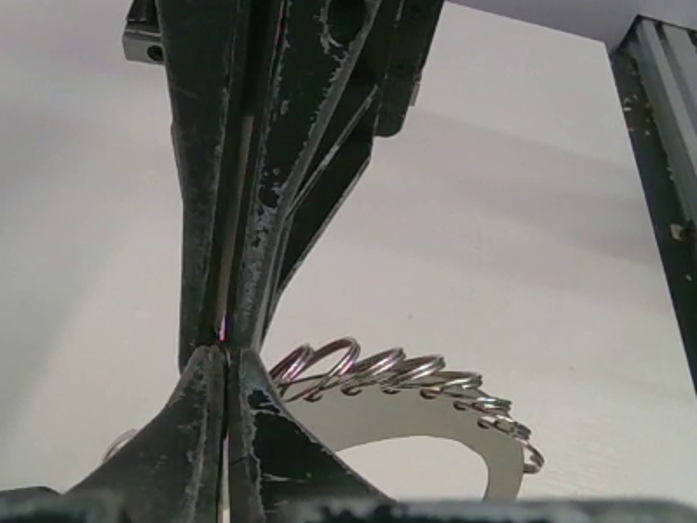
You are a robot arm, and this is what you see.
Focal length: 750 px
In the real scene, pixel (152, 190) and pixel (229, 72) are separated by 0.26 m, point to point.
From the lens, pixel (133, 114) is about 0.43 m away.
Between pixel (124, 241) and pixel (234, 210), the distance is 0.22 m.
Straight-line distance, pixel (133, 114) to pixel (474, 2): 0.39 m.
